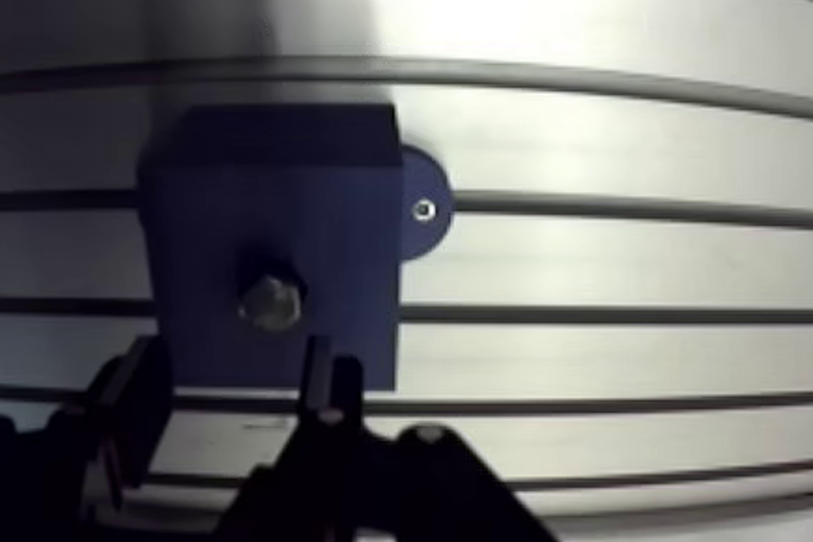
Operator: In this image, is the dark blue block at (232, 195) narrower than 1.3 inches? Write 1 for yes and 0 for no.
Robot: 0
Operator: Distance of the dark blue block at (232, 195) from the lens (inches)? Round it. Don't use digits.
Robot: Eight inches.
